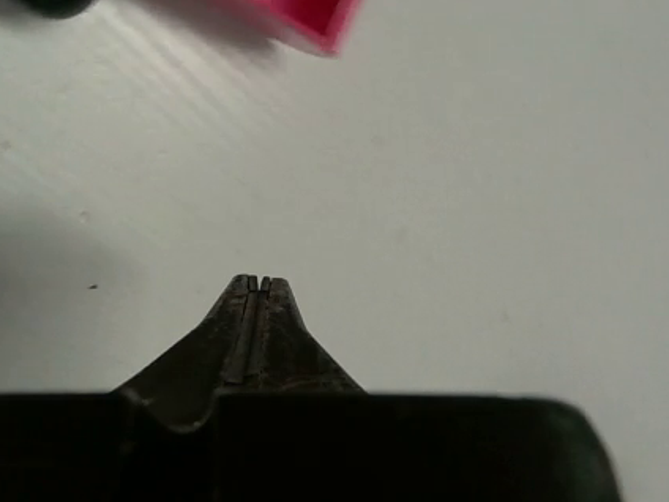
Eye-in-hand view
<question>Tell me the distance from the viewpoint to the point at column 295, row 194.
A: 0.167 m
B: 0.113 m
C: 0.248 m</question>
<answer>C: 0.248 m</answer>
<question>How far are the point at column 477, row 103 and the point at column 510, row 303 from each other?
A: 0.054 m
B: 0.081 m
C: 0.180 m
D: 0.120 m</question>
<answer>D: 0.120 m</answer>
<question>I need the actual distance from the point at column 404, row 346 to the point at column 564, row 68, not the on-screen one.
A: 0.084 m
B: 0.159 m</question>
<answer>B: 0.159 m</answer>
<question>The point at column 37, row 351 or the point at column 404, row 346: which one is nearer the camera?
A: the point at column 404, row 346
B: the point at column 37, row 351</question>
<answer>B: the point at column 37, row 351</answer>
<question>Determine whether the point at column 510, row 303 or the point at column 163, row 295 is closer to the camera.
A: the point at column 510, row 303
B: the point at column 163, row 295</question>
<answer>B: the point at column 163, row 295</answer>
<question>Depth to the point at column 564, row 68, please.
A: 0.192 m
B: 0.313 m
C: 0.509 m
D: 0.118 m</question>
<answer>B: 0.313 m</answer>
<question>Could you estimate how far the point at column 477, row 103 is from the camera?
A: 0.409 m
B: 0.582 m
C: 0.202 m
D: 0.287 m</question>
<answer>D: 0.287 m</answer>
